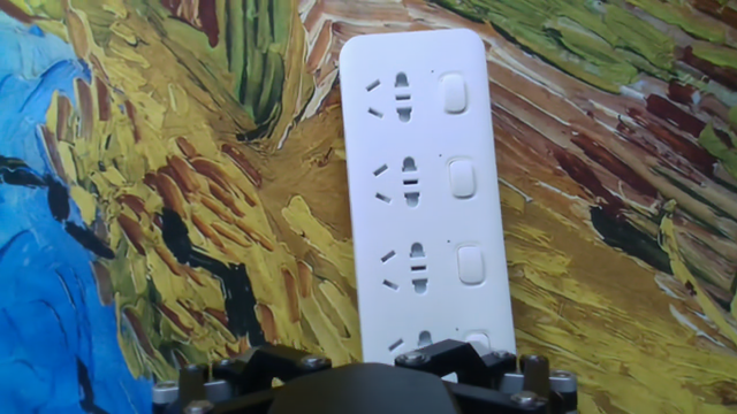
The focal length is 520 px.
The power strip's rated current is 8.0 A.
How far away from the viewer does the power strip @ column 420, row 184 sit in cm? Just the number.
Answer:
25
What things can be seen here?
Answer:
A white power strip, a surface with a colourful painted pattern, and part of a black gripper.
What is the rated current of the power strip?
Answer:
8.0 A
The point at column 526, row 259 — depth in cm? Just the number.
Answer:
28
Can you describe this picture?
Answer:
A white power strip with sockets and switches lies on a colourful surface that looks like a thickly brushed painting, with a black gripper at the bottom edge.
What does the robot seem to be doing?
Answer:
The gripper seems to be positioned to reach for or work with the white power strip.
